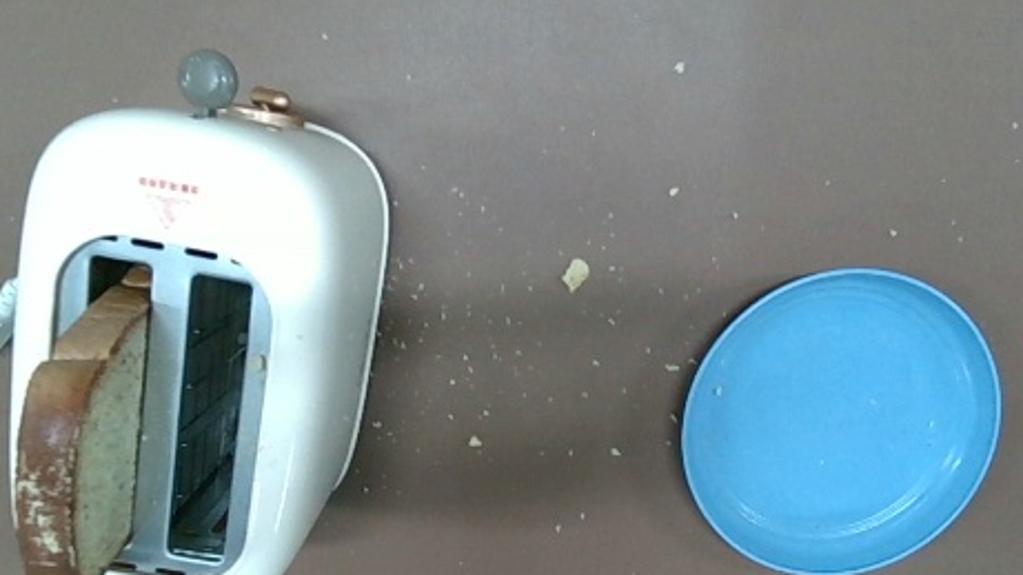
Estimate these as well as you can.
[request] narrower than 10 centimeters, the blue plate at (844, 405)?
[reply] No.
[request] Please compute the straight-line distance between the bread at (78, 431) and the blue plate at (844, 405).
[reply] 43.1 centimeters.
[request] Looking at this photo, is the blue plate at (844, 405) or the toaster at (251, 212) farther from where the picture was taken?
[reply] The blue plate.
